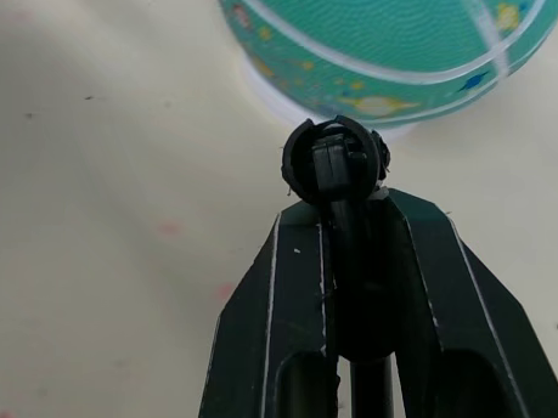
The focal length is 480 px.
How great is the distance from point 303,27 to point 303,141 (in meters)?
0.104

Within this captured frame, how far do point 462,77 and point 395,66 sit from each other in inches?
1.23

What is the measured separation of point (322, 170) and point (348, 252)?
1.5 cm

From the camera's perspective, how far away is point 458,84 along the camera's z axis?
19.2cm

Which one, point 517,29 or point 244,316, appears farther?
point 517,29

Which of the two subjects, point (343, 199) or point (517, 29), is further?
point (517, 29)

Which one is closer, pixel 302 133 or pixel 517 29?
pixel 302 133

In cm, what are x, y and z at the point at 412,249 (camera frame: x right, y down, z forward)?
(2.0, 0.6, 7.1)

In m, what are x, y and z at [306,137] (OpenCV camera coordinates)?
(0.005, -0.014, 0.090)

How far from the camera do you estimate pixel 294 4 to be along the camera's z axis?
172mm

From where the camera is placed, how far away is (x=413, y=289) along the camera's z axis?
0.217ft

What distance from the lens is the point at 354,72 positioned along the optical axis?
0.606 feet

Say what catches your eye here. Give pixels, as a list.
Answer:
- needle [334, 162]

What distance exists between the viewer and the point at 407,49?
17.3 cm

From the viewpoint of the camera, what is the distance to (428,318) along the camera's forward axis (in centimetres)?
6.2

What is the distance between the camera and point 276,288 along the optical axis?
0.067 m

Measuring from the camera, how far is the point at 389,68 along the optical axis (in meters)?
0.180

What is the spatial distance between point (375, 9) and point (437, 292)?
13.0cm
